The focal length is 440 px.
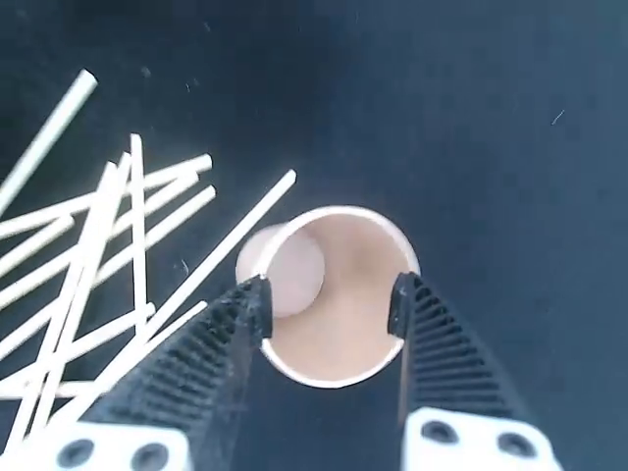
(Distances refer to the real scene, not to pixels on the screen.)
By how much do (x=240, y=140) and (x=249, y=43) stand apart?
0.057 metres

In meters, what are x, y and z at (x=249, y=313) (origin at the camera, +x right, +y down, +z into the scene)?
(-0.019, 0.020, 0.116)

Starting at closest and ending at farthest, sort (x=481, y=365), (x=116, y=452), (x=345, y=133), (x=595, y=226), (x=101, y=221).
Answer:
(x=116, y=452), (x=481, y=365), (x=101, y=221), (x=345, y=133), (x=595, y=226)

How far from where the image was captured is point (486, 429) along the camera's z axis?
0.253ft

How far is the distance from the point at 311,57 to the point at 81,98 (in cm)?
13.2

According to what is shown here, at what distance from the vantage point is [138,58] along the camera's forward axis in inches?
9.55

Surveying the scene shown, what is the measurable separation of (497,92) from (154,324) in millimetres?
273

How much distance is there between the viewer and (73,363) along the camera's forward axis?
230mm

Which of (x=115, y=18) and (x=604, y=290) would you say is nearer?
(x=115, y=18)

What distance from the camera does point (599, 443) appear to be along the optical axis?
0.356 m

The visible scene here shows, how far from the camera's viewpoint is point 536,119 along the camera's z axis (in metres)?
0.329

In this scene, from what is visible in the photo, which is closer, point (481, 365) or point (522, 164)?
point (481, 365)

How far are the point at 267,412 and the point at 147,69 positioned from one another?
0.209 m

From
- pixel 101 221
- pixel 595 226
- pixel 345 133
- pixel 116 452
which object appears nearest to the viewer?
pixel 116 452

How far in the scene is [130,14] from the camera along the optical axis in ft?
0.790

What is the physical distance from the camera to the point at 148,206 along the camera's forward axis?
0.240 m

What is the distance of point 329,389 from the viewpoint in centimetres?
28.0

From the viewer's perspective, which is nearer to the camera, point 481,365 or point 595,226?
point 481,365

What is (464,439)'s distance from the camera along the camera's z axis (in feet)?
0.246

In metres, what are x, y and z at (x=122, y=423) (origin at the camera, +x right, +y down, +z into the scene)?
(-0.036, 0.034, 0.079)

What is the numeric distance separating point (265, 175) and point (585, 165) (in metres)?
0.252

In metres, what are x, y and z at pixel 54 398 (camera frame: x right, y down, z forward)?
(-0.136, 0.083, 0.225)

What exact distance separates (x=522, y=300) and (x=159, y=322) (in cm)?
25.2
